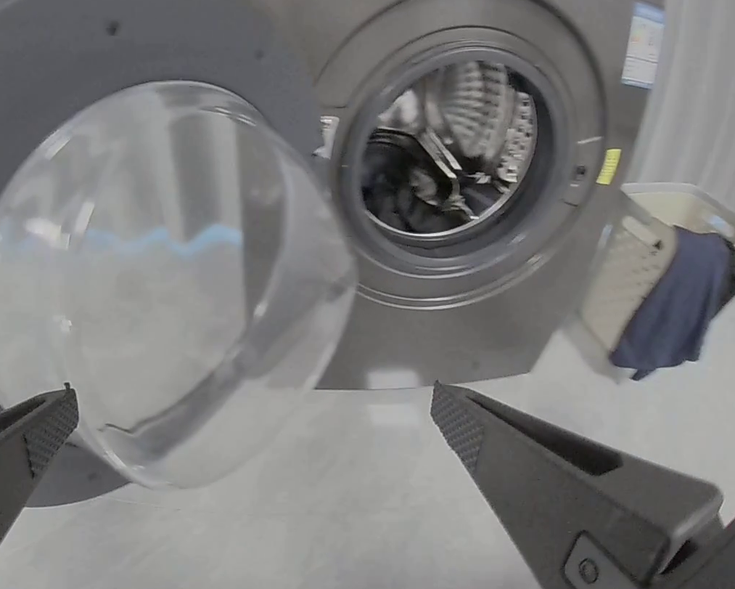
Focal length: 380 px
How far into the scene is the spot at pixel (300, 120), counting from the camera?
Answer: about 32.3 cm
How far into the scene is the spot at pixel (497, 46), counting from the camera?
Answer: about 38.8 cm
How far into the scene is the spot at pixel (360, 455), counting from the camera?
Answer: about 67.0 cm
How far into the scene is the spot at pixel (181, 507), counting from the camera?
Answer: about 52.9 cm
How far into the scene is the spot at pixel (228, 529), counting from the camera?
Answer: about 52.6 cm
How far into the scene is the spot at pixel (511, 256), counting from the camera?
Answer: about 60.5 cm
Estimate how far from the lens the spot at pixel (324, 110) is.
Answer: about 40.4 cm
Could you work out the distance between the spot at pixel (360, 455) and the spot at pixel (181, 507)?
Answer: about 30.9 cm
